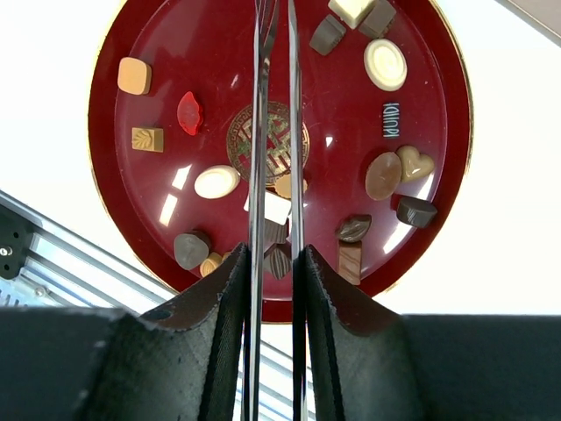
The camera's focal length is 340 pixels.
Prompt: Would you disagree or agree that, from the camera's view, the tan square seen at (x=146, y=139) is not on the gripper's left?
Response: Disagree.

Prompt: Right or left: which direction should I push the tan square to close its gap with the photo's centre line?
Response: Right.

